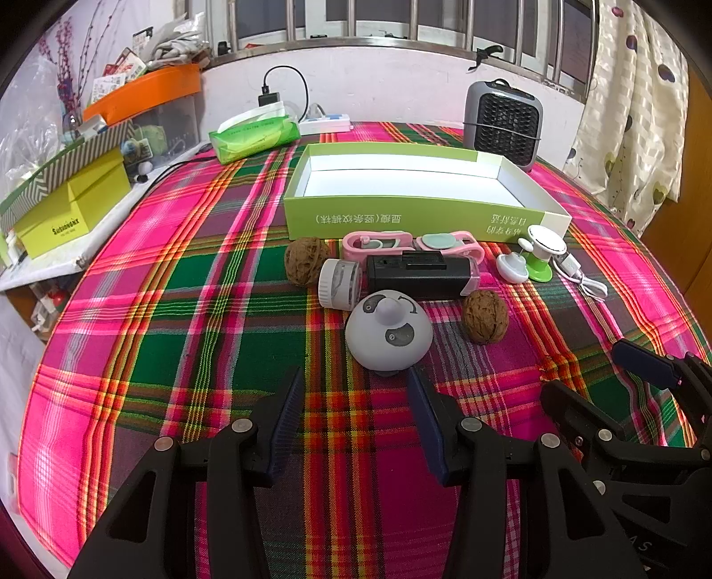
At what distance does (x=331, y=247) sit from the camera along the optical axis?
19.3 centimetres

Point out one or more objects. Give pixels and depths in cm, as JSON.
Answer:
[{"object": "white-and-green holder", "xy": [540, 254], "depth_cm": 16.0}, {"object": "grey round knob", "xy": [389, 330], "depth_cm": 12.1}, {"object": "empty green box", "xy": [413, 214], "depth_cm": 18.2}, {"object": "grey heater", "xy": [503, 122], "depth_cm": 27.6}, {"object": "green tissue pack", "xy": [253, 136], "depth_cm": 34.3}]

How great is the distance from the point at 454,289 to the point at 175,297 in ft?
0.60

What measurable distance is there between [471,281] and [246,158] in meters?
0.37

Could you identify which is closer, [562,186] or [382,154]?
[382,154]

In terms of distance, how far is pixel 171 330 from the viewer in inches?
5.68

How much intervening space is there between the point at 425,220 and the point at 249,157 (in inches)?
12.43

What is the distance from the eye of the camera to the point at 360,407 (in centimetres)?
11.7

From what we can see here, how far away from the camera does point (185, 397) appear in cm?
11.6

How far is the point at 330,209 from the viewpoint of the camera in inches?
6.95

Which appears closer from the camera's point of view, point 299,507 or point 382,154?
point 299,507

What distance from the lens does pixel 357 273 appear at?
5.55 inches

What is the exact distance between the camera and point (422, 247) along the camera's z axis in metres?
0.16

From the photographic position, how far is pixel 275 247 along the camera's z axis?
19.5 centimetres

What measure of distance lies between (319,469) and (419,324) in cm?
7.7

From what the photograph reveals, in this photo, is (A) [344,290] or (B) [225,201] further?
(B) [225,201]

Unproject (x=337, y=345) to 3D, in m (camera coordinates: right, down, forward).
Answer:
(-0.009, 0.022, 0.140)

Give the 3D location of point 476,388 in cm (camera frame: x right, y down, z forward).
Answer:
(6.0, 4.2, 12.1)
